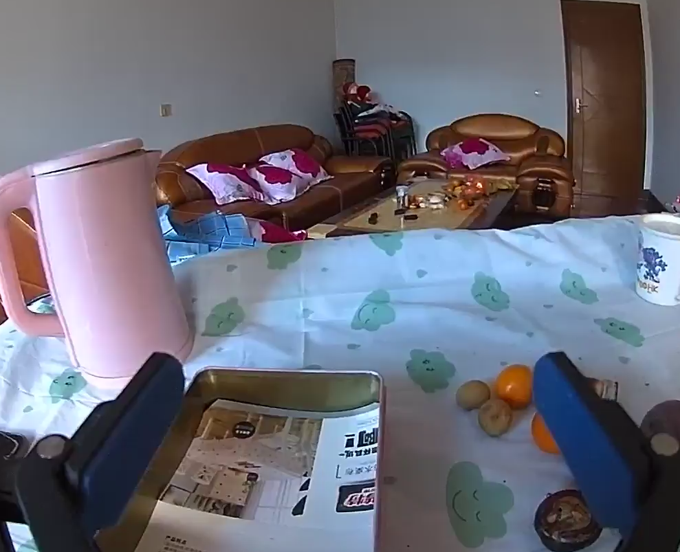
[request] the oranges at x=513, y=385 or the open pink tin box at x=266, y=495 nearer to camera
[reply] open pink tin box
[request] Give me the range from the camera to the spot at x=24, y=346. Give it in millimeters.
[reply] 388
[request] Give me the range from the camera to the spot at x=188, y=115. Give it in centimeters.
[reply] 284.6
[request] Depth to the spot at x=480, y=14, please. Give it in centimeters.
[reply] 357.0
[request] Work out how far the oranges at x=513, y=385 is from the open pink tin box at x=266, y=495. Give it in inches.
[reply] 7.9
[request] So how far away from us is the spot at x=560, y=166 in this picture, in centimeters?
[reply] 310.5
